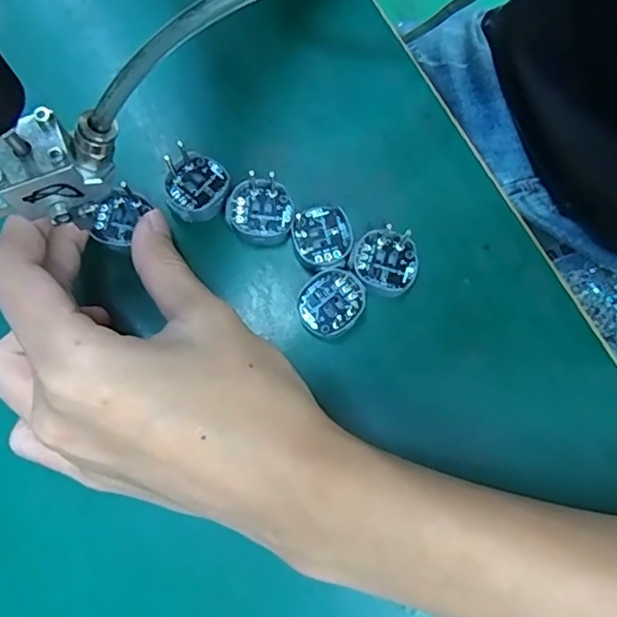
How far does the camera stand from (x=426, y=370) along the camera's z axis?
239 millimetres

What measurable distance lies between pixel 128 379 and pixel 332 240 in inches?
4.19

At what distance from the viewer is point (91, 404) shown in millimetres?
170

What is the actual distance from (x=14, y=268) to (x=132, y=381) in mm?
56

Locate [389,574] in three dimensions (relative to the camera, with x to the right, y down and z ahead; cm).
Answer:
(2.6, 8.5, 18.4)

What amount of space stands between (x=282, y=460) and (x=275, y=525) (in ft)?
0.081

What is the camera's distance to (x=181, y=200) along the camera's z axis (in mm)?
244

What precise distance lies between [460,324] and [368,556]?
105mm

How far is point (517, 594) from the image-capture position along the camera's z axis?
178mm

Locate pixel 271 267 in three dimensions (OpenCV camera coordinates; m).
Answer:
(-0.016, -0.018, 0.250)

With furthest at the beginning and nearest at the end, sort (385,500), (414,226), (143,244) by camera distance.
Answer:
(414,226)
(143,244)
(385,500)

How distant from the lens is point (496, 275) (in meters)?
0.248

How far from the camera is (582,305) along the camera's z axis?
1.446ft

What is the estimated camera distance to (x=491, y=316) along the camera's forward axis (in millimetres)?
244

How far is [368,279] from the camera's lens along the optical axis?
0.238m

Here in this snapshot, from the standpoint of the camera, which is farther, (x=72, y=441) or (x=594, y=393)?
(x=594, y=393)

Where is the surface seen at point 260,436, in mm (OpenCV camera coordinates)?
(-15, 41, 181)

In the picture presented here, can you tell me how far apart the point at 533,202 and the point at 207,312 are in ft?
1.086

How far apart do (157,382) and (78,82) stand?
0.540 feet

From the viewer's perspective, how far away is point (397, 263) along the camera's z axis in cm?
24.1

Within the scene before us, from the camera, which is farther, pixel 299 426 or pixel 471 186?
pixel 471 186

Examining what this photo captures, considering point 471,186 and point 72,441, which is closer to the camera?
point 72,441

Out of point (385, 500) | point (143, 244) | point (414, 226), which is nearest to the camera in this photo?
point (385, 500)
